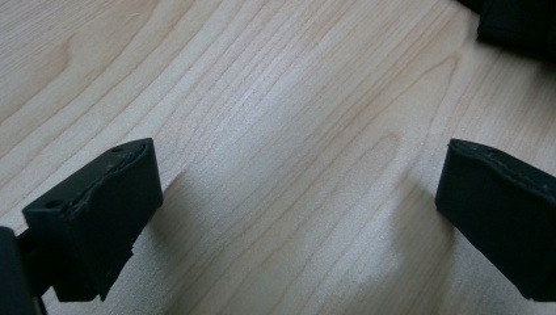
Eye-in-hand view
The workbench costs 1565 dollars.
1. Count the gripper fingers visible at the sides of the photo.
There are two gripper fingers.
2. I want to know how far the spot at [158, 61] is from the camera. No need to be exact. Spell it out.
twelve centimetres
3. For this image, determine the depth of the spot at [29, 110]. No need to be exact. Spell it out.
eleven centimetres
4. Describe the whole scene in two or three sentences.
A pale, wood-grained surface fills most of the view, with dark gripper fingers reaching in from the left and right edges. Part of a black object is visible in the top right corner, and the space between the fingers is empty.
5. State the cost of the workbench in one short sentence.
The workbench costs 1565 dollars.
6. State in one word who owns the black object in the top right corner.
Unknown
